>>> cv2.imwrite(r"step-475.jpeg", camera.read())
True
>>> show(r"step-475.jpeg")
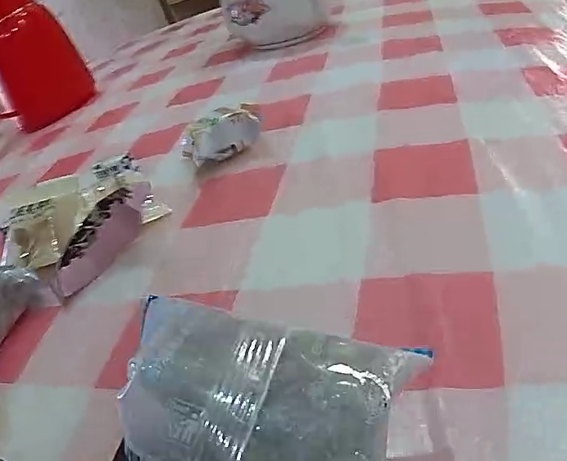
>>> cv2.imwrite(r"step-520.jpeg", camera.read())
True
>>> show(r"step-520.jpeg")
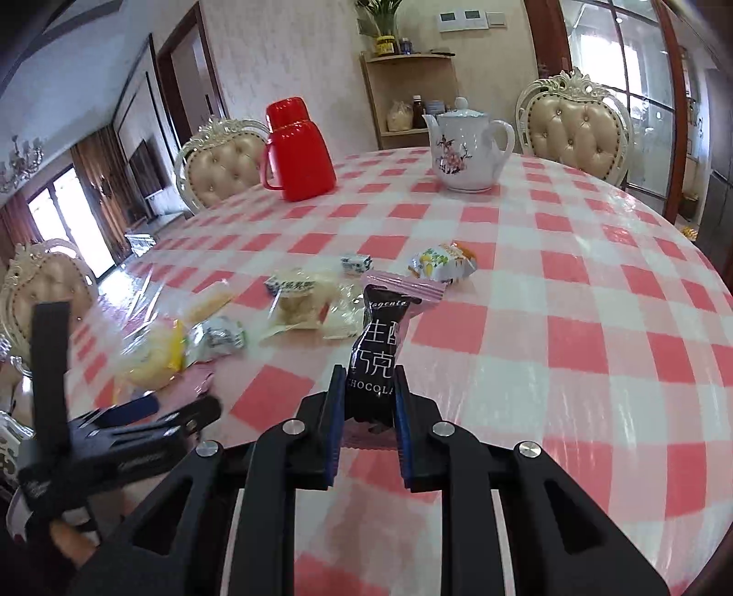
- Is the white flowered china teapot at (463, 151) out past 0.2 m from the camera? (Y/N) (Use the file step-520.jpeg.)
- Y
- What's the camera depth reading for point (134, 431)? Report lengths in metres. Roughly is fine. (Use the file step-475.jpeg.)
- It's about 0.09 m away.
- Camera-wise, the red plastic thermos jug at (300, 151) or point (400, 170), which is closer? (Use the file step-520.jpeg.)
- That would be the red plastic thermos jug at (300, 151).
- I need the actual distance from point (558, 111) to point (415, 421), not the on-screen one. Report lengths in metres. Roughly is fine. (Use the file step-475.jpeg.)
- ~0.23 m
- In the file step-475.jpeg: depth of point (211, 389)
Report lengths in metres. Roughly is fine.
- 0.10 m or so.
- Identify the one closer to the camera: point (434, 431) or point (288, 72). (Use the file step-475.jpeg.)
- That's point (434, 431).
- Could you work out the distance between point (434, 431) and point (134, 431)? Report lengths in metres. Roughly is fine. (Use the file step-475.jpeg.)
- My estimate is 0.10 m.
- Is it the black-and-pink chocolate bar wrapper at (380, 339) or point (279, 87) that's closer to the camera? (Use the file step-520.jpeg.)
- It's the black-and-pink chocolate bar wrapper at (380, 339).
